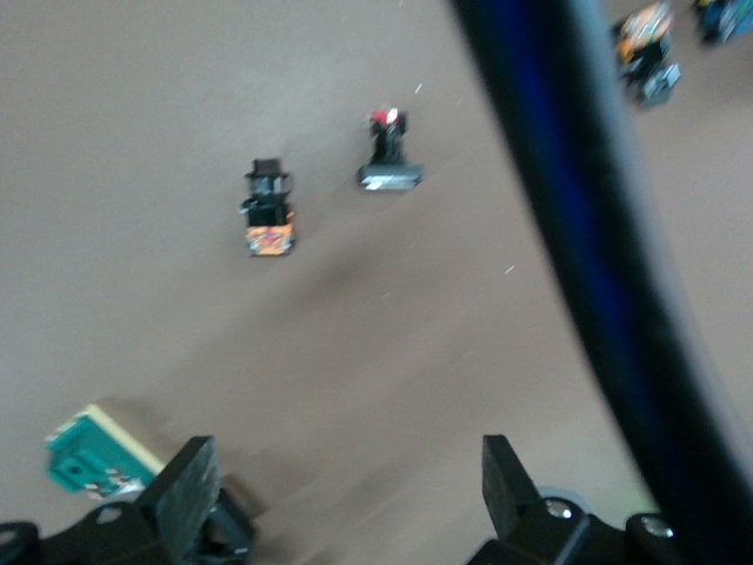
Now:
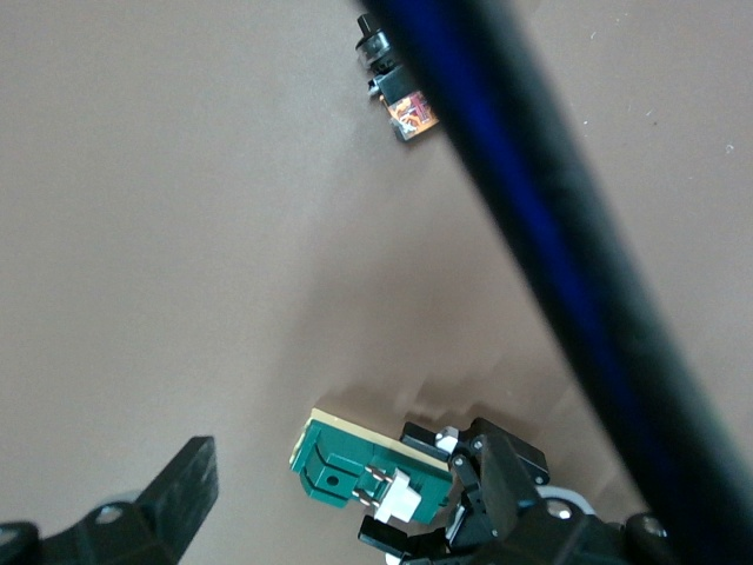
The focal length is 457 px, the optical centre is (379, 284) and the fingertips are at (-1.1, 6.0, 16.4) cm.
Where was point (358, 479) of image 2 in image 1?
[97, 476]
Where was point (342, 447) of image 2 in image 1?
[98, 447]
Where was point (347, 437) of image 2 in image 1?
[108, 439]
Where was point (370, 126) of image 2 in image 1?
[232, 226]
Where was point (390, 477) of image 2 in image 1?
[126, 482]
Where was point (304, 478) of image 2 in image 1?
[52, 458]
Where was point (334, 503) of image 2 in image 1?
[67, 487]
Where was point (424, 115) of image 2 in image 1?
[271, 244]
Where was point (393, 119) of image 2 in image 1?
[247, 236]
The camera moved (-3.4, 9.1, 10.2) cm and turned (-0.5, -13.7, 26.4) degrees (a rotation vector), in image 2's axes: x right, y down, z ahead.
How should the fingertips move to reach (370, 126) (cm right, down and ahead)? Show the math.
Same point in image 1: (232, 226)
Lens distortion: small
With the camera's turn undone = (232, 226) rotated by (0.5, 13.7, -26.4) degrees = (332, 269)
Parallax in y = 269 - 126 = 143 px
Pixels from centre = 269 - 284 = -15 px
Depth = (focal length * move down - pixels from centre * move ahead) / parallax = (457 * 9.1 - (-15) * 10.2) / 143 = (4158.7 - (-153)) / 143 = 4311.7 / 143 = 30.2 cm
Right of the camera = (x - centre x) * depth / focal length = (370 - 379) * 30.2 / 457 = -0.6 cm
Down from the camera = (y - centre y) * depth / focal length = (126 - 284) * 30.2 / 457 = -10.4 cm
From the fingertips = (right, down, depth) - fingertips = (-0.6, -10.4, 30.2) - (-1.1, 6.0, 16.4) = (0.5, -16.4, 13.8) cm
Between the fingers? no
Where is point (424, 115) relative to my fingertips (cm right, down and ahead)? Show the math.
Same point in image 1: (271, 244)
Lens distortion: small
With the camera's turn undone = (271, 244) rotated by (0.5, 13.7, -26.4) degrees = (371, 268)
Parallax in y = 268 - 115 = 153 px
Pixels from centre = 268 - 284 = -16 px
Depth = (focal length * move down - pixels from centre * move ahead) / parallax = (457 * 9.1 - (-16) * 10.2) / 153 = (4158.7 - (-163.2)) / 153 = 4321.9 / 153 = 28.2 cm
Right of the camera = (x - centre x) * depth / focal length = (424 - 379) * 28.2 / 457 = 2.8 cm
Down from the camera = (y - centre y) * depth / focal length = (115 - 284) * 28.2 / 457 = -10.4 cm
From the fingertips = (right, down, depth) - fingertips = (2.8, -10.4, 28.2) - (-1.1, 6.0, 16.4) = (3.9, -16.4, 11.8) cm
Between the fingers? no
